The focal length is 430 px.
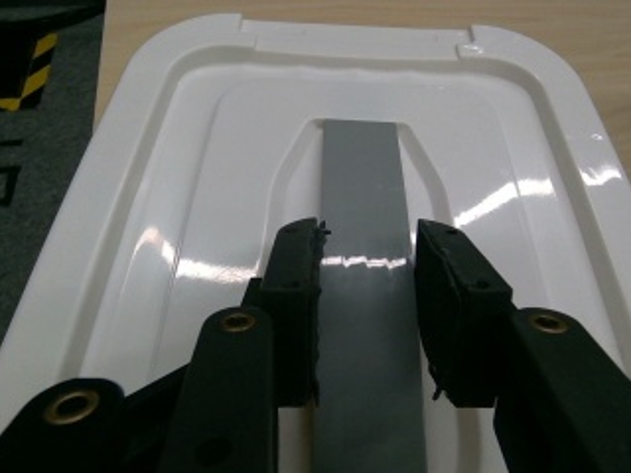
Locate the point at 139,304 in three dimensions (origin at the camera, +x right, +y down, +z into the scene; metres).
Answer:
(-0.058, 0.022, 0.142)

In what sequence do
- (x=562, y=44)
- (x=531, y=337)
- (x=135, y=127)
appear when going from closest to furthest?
(x=531, y=337), (x=135, y=127), (x=562, y=44)

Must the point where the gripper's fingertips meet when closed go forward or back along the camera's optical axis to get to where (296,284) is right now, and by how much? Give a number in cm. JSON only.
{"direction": "back", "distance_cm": 3.5}

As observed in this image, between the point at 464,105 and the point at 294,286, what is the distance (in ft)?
0.547

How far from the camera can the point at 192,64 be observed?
8.24 inches

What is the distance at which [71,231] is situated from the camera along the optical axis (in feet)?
0.479

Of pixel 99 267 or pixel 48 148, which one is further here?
pixel 48 148

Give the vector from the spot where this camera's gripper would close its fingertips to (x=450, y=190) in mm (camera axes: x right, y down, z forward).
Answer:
(43, -27, 68)

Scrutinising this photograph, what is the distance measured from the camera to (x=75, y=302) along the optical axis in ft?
0.405

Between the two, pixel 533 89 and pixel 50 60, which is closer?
pixel 533 89

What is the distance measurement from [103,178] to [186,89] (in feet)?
0.210

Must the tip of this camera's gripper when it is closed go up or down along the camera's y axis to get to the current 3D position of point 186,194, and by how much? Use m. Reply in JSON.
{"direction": "up", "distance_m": 0.025}

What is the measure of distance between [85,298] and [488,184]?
158 mm

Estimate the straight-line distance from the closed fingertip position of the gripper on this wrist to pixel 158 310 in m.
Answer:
0.073

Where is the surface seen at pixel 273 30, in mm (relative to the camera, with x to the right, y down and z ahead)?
(-22, -105, 219)

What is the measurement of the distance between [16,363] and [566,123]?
221mm

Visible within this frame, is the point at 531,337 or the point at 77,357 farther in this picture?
the point at 77,357

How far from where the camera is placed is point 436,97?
0.684 ft

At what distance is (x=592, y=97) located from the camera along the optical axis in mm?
297

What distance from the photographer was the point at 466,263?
0.271ft

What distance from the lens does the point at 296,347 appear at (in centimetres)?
7.8

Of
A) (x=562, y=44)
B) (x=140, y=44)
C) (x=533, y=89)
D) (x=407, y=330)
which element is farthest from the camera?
(x=562, y=44)

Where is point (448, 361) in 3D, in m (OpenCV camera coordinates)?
(0.025, 0.023, 0.079)

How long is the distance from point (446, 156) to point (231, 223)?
0.324 feet

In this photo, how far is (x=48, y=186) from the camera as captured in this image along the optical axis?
3.260ft

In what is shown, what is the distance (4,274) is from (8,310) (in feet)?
0.269

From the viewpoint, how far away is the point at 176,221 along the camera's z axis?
16.9cm
